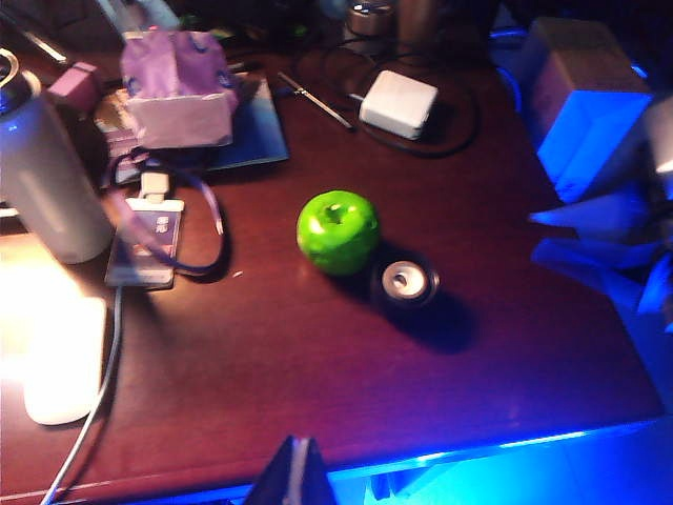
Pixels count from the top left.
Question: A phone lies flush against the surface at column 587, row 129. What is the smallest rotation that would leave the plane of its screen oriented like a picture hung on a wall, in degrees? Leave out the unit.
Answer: 2

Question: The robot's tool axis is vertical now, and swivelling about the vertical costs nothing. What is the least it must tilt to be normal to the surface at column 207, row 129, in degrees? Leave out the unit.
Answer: 84

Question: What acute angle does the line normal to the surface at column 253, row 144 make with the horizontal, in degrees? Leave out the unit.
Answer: 83

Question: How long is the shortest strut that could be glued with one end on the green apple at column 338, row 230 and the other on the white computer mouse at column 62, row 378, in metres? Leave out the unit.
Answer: 0.182

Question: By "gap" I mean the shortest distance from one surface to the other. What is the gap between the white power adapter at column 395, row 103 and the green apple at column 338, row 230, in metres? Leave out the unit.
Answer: 0.166

